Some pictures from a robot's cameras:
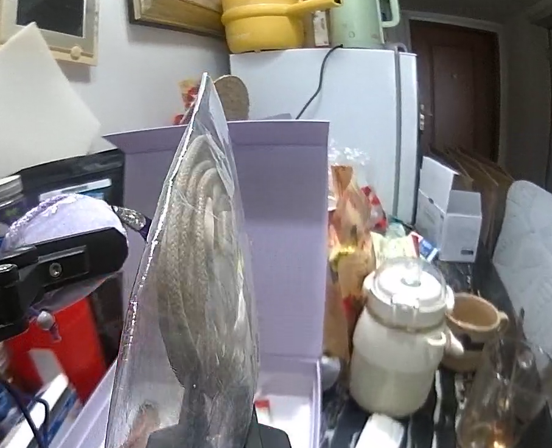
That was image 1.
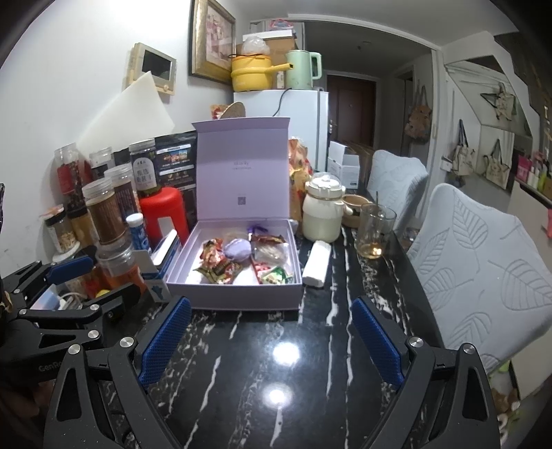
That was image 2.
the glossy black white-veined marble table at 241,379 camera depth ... 23.2 centimeters
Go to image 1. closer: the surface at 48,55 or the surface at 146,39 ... the surface at 48,55
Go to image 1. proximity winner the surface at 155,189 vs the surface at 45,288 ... the surface at 45,288
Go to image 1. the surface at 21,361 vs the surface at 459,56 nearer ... the surface at 21,361
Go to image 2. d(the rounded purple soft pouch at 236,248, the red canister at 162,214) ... 16.6 centimeters
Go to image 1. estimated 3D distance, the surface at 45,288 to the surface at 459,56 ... 397.3 centimeters
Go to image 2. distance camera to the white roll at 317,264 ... 41.5 centimeters
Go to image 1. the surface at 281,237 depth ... 37.9 centimeters
